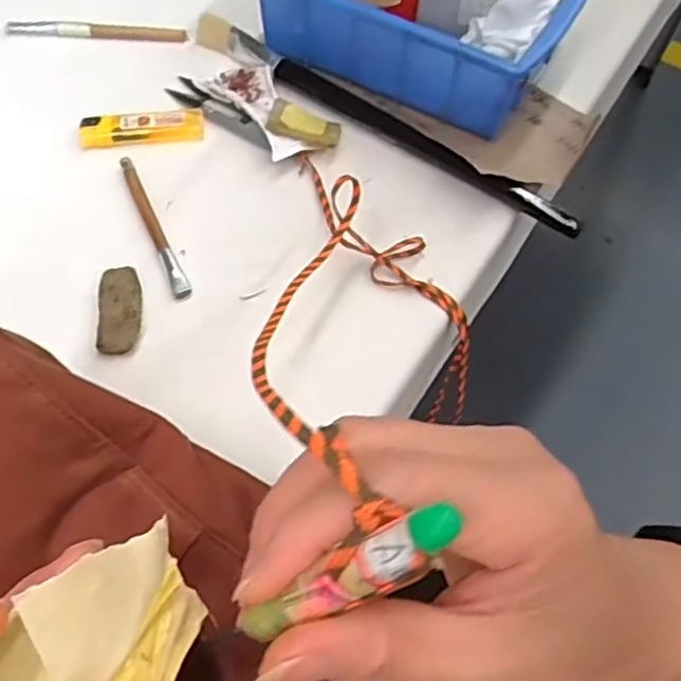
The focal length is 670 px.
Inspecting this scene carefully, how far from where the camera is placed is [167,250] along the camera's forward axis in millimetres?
396

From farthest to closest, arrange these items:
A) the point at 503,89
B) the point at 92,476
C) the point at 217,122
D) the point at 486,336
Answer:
the point at 486,336, the point at 217,122, the point at 503,89, the point at 92,476

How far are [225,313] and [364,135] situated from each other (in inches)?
6.15

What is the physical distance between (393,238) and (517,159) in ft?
0.328

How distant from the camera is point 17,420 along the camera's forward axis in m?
0.256

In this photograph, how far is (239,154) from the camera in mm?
439

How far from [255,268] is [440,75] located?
16.9 centimetres

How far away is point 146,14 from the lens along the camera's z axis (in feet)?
1.667

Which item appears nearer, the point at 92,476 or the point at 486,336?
the point at 92,476

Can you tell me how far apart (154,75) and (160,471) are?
0.306m

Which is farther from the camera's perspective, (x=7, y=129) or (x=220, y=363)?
(x=7, y=129)

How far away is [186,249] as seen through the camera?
1.322 ft

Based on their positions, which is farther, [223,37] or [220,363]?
[223,37]

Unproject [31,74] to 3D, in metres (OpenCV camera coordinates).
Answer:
(-0.216, -0.186, 0.470)

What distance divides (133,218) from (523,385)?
1529 millimetres

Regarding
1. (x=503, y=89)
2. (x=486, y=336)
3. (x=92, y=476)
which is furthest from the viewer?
(x=486, y=336)

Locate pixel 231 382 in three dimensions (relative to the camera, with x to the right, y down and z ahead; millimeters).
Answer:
(-59, 23, 365)

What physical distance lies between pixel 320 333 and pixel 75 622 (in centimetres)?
24.8

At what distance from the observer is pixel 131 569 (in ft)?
0.524

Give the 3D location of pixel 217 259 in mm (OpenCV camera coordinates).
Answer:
(-73, -48, 400)

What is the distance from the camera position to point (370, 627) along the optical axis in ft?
0.517

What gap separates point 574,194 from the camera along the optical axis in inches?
56.61

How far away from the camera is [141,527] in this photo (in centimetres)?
28.8
